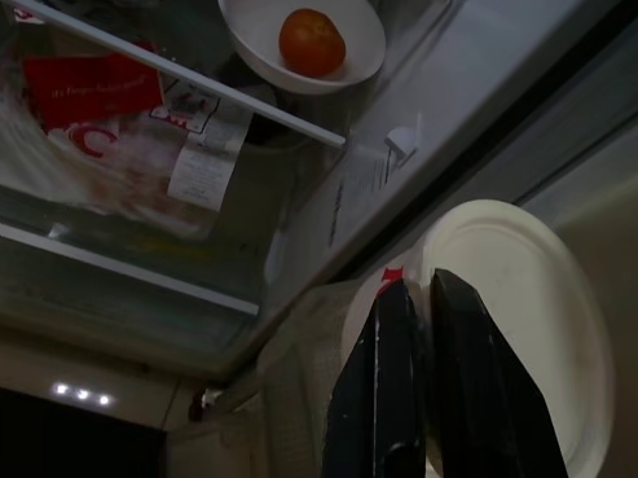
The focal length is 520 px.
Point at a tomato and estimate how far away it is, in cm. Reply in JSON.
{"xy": [312, 45], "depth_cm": 48.7}
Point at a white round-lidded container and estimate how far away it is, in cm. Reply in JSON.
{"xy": [527, 279], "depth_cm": 14.6}
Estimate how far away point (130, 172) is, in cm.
54.6
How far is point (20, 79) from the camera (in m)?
0.51
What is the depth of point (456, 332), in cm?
8.3
